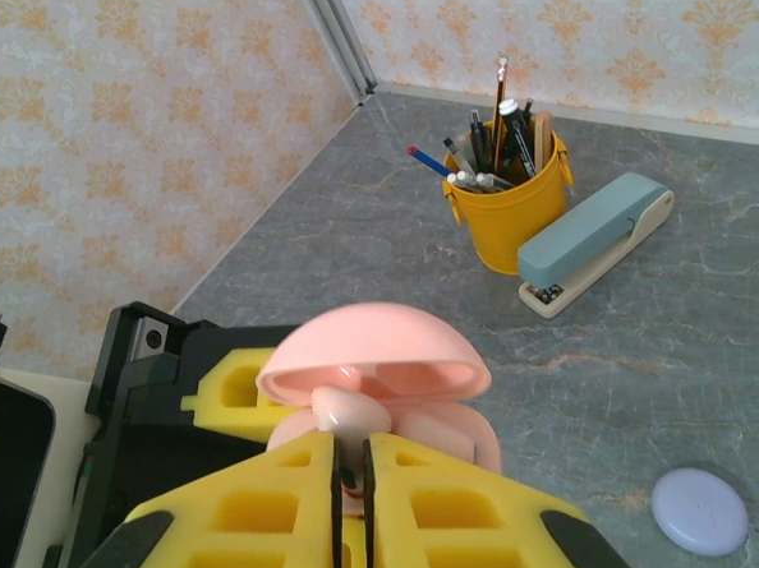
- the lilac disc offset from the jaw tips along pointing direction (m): 0.14
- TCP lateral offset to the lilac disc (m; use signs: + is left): -0.21
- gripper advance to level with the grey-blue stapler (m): 0.30
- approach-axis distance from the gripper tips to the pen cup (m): 0.33
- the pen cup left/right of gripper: right
